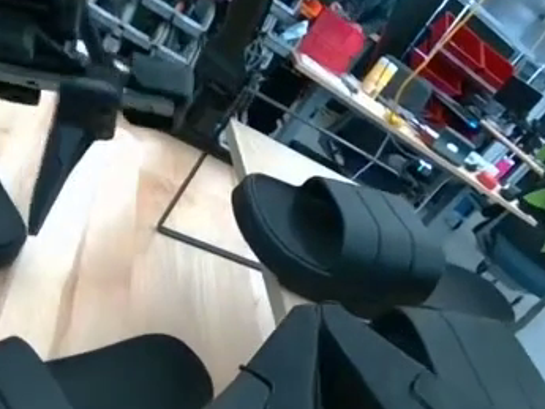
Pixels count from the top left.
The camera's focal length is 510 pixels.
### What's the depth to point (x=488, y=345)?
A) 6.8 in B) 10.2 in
B)

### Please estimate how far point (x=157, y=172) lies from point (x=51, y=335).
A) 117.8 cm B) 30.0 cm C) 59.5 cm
B)

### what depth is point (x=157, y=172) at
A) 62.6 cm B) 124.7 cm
A)

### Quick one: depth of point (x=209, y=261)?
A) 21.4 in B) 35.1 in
A)

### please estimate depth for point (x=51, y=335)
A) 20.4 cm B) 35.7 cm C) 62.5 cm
B)

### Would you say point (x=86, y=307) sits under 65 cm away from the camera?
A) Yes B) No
A)

